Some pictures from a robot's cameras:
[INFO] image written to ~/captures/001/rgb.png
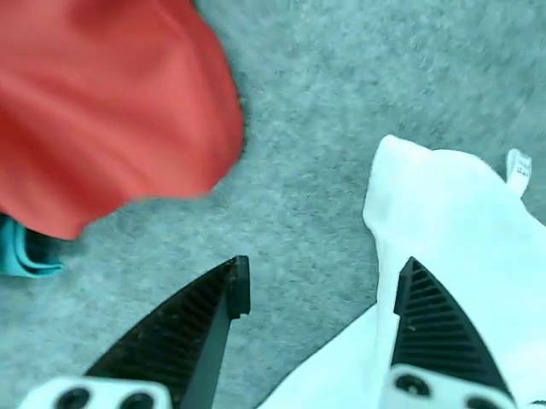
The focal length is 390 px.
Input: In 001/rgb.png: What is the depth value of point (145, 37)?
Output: 4.9 in
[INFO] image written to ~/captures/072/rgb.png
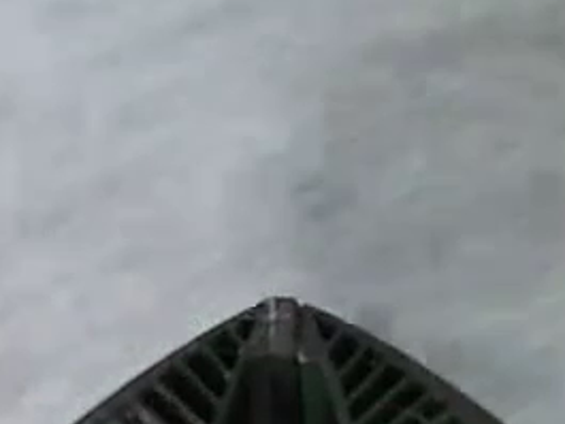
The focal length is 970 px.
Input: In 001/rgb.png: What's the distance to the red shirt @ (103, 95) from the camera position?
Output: 4.9 in
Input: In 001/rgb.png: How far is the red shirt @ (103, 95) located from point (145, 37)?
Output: 0.9 in
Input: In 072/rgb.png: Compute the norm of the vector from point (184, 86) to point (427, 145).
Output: 1.3 in
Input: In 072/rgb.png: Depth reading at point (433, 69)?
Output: 5.1 in
